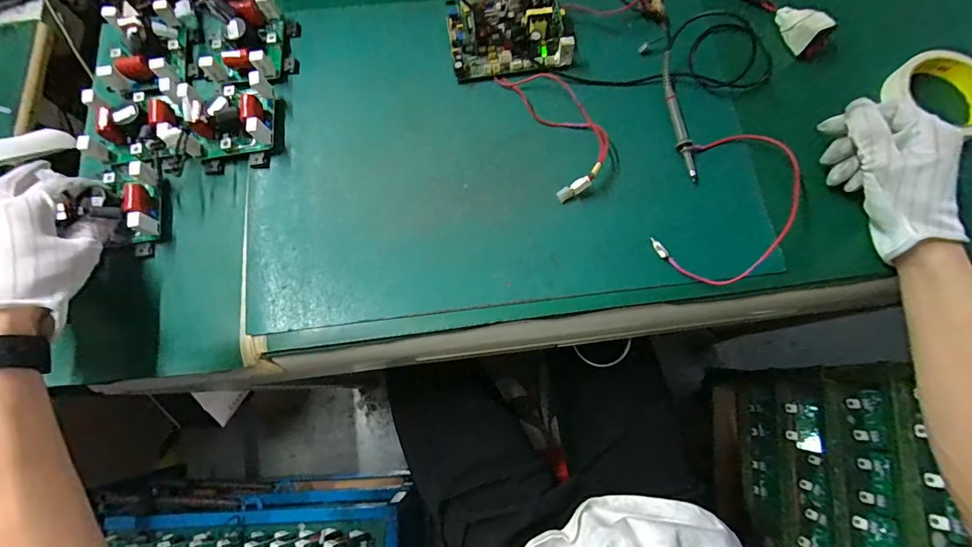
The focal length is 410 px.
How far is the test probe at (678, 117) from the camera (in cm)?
40.5
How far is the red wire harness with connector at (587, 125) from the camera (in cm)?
40.6
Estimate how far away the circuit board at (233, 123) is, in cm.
40.3
